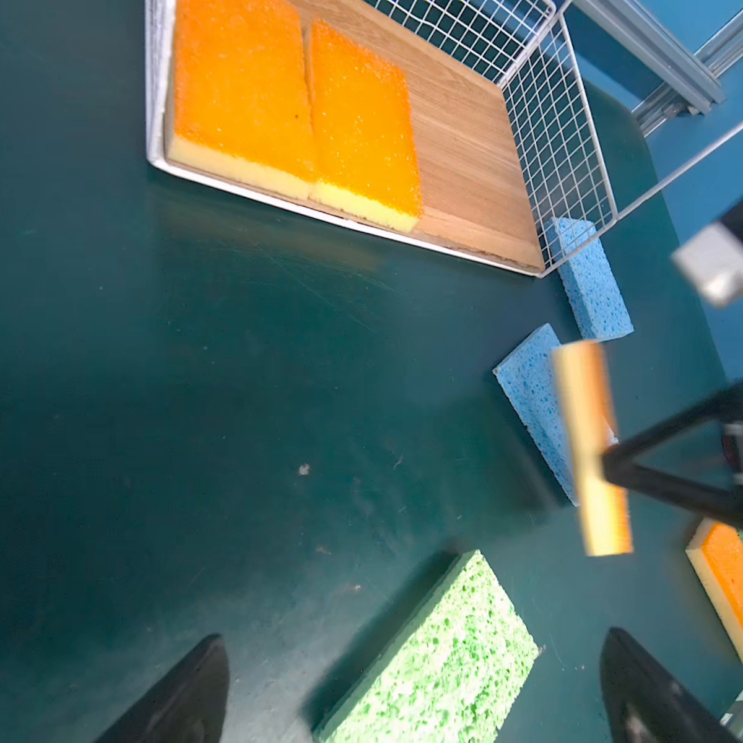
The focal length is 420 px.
### Suppose a detector swapped the horizontal pixel positions of the blue sponge at (590, 285) and the green sponge at (441, 685), with x growing rightward. Would the x-value it gives the blue sponge at (590, 285) be too small or too large?
1. too small
2. too large
1

### In top-left-origin pixel coordinates, would checking whether the y of the green sponge at (441, 685) exceeds the y of the blue sponge at (590, 285) return true?
1. no
2. yes
2

### Drawing a vertical line through the orange sponge at (367, 184), how many of the blue sponge at (590, 285) and the orange sponge at (367, 184) lie strictly to its left in the picture: none or one?
1. one
2. none
2

### Suppose a person claims the blue sponge at (590, 285) is closer to the lens than the green sponge at (441, 685). Is that person wrong or right?
1. wrong
2. right
1

### In a y-up frame laid over the photo, is the y component of the offset vector from the blue sponge at (590, 285) toward the green sponge at (441, 685) negative or positive?
1. negative
2. positive
1

